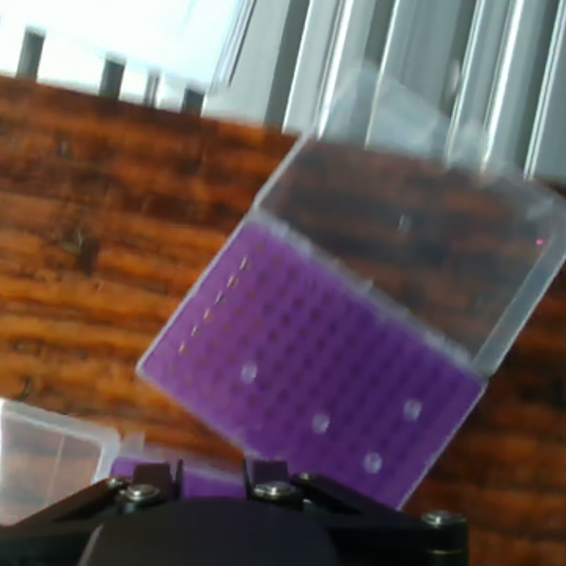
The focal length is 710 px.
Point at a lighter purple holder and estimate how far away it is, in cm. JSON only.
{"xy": [304, 371], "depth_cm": 29.3}
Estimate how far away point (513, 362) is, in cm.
33.8
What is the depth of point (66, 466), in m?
0.333
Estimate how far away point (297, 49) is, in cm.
33.9
